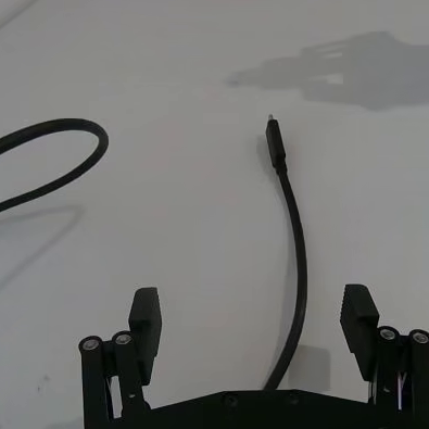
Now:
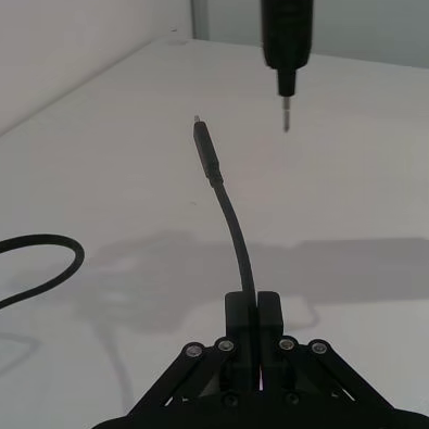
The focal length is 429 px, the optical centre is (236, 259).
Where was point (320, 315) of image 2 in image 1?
[417, 183]
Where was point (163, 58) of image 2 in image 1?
out of view
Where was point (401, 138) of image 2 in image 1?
out of view
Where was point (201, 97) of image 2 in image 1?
out of view
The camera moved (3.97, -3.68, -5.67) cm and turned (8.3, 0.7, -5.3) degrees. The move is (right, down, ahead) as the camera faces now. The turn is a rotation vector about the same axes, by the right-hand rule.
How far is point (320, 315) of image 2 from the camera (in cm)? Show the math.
In image 1: (417, 183)
Lens distortion: small
Without the rotation = (417, 183) rotated by (-8.3, -0.7, 5.3) degrees = (412, 262)
Shift in x = 412 - 320 = 92 px
Pixels from centre = 412 - 236 = 176 px
Depth = (focal length * move right - pixels from centre * move ahead) / shift = (429 * 3.97 - 176 * (-5.67)) / 92 = (1703.13 - (-997.92)) / 92 = 2701.05 / 92 = 29.4 cm
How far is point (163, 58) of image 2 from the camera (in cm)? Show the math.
In image 1: out of view, so can't triangulate
Estimated depth: about 66.2 cm
